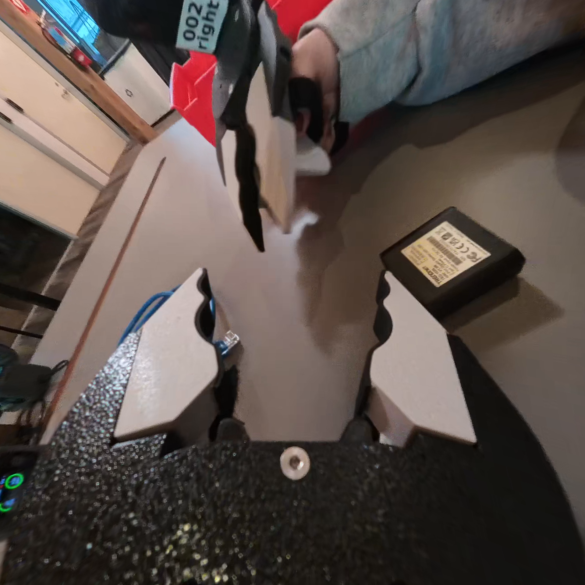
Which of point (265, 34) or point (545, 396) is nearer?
point (545, 396)

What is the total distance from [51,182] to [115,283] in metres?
4.296

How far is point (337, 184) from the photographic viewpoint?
23.9cm

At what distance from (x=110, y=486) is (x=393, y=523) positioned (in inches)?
2.13

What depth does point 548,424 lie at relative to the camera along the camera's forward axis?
107mm

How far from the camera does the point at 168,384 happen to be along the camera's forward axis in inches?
2.69

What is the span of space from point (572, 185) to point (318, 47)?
18.6cm

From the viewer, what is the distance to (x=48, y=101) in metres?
3.354

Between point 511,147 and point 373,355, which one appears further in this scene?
point 511,147

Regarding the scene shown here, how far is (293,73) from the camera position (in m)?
0.169

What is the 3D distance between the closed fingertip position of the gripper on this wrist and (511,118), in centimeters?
19.3

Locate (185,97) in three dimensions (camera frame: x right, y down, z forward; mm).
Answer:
(-144, -263, 331)

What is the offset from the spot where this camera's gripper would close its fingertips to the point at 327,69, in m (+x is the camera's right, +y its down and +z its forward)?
(0.026, -0.147, 0.030)

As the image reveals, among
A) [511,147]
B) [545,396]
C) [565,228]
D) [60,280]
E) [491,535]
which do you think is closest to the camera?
[491,535]

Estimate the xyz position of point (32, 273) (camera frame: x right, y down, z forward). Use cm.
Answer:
(-313.3, -23.3, 295.7)

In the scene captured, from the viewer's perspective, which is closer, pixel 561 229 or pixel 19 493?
pixel 561 229

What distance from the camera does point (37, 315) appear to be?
107.14 inches

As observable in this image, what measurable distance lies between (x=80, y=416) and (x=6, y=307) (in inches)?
166.44

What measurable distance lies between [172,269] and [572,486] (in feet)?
1.219

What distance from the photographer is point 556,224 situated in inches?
5.39

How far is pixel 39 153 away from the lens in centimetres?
319.3

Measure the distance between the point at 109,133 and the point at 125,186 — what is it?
15.943 ft

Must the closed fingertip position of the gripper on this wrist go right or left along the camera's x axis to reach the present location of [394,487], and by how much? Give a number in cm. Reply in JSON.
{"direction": "right", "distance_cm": 1.9}

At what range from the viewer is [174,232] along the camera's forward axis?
0.371 metres

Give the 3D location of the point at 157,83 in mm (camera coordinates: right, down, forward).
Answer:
(-1898, -2936, 3440)

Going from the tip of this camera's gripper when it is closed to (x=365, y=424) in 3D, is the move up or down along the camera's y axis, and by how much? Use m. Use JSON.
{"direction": "down", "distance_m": 0.048}

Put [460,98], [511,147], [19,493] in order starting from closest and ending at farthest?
[511,147], [460,98], [19,493]
